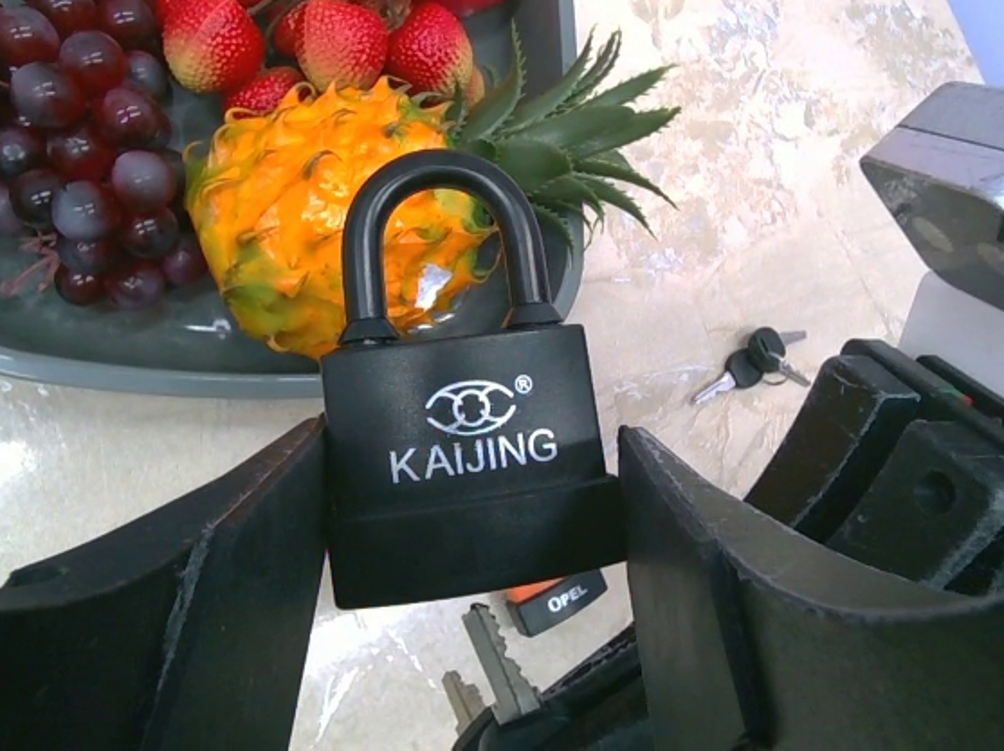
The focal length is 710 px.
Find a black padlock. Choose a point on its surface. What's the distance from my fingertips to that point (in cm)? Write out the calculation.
Where the fingertips would meet: at (477, 440), depth ≈ 14.8 cm
Black padlock: at (471, 488), depth ≈ 13.0 cm
Forward = object depth - fingertip depth = 13.0 - 14.8 = -1.8 cm
Right of the fingertips ≈ 0.0 cm
Down from the fingertips ≈ 0.6 cm
Total distance = √(forward² + right² + down²) = √((-1.8)² + 0.0² + 0.6²) = 1.9 cm
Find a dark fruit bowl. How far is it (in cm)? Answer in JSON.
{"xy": [182, 346], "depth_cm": 29.1}
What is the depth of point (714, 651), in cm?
7.9
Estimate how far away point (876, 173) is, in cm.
14.2
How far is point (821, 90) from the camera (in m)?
0.48
